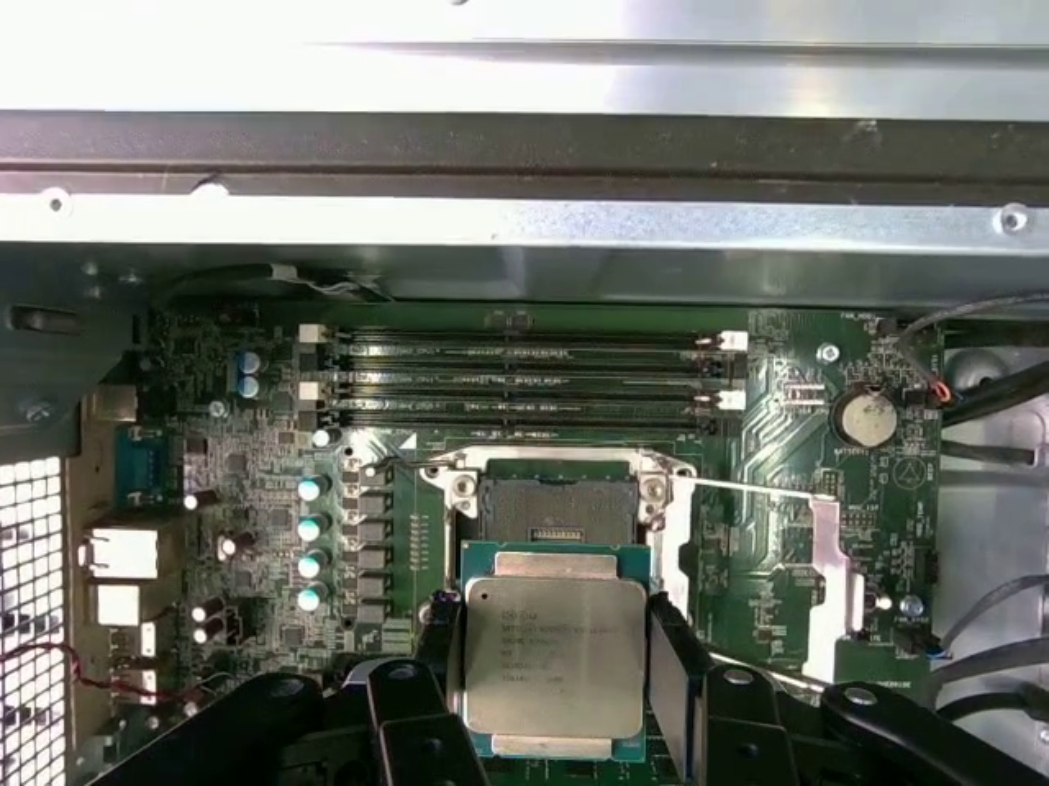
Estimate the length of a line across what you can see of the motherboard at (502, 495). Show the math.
Physical span ≈ 30.6 cm
Edges: (117, 495), (936, 496)
Span in the image = √((936 − 117)² + (496 − 495)²) = 819 px
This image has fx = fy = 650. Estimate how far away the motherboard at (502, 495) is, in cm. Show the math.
Depth = focal length × physical span / span in the image = 650 × 30.6 / 819 = 24.3 cm
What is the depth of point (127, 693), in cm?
23.7
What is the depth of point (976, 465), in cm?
25.6
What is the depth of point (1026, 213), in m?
0.09
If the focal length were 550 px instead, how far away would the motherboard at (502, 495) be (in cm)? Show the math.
Depth = focal length × physical span / span in the image = 550 × 30.6 / 819 = 20.5 cm
